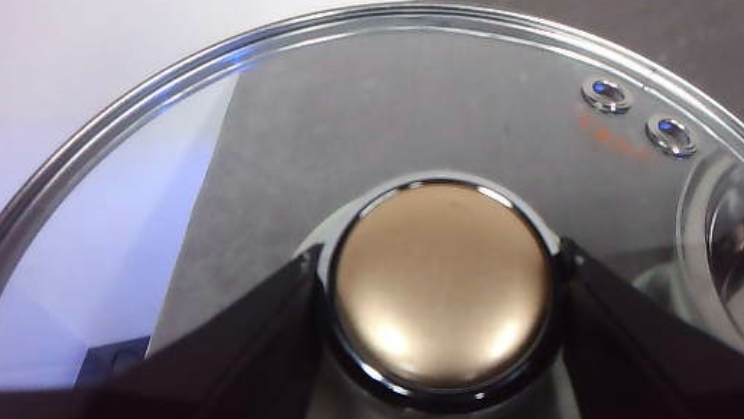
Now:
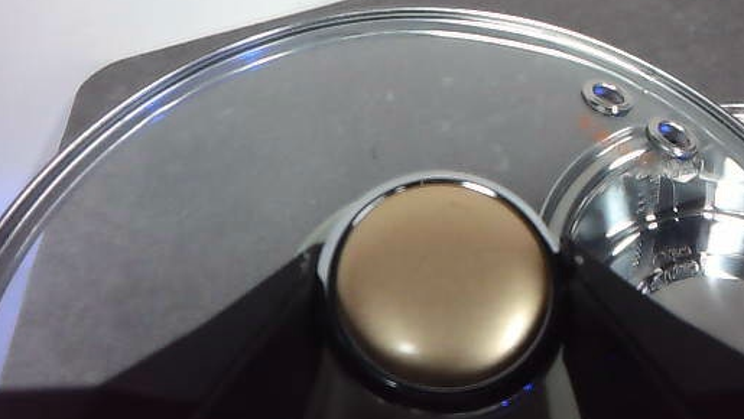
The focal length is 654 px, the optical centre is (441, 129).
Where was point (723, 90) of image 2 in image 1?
out of view
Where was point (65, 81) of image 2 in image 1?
hidden
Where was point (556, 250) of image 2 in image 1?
on the gripper
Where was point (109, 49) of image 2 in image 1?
[266, 23]
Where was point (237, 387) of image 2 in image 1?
on the gripper
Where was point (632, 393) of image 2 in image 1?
on the gripper
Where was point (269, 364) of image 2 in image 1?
on the gripper
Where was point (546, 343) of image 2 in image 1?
on the gripper
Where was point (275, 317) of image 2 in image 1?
on the gripper
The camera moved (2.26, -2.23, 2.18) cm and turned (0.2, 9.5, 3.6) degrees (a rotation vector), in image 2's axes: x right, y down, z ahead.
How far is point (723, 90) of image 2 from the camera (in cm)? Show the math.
Same point in image 1: out of view, so can't triangulate
Depth ≈ 64.2 cm
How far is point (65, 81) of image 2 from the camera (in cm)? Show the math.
Same point in image 1: hidden, so can't triangulate
Depth ≈ 84.1 cm
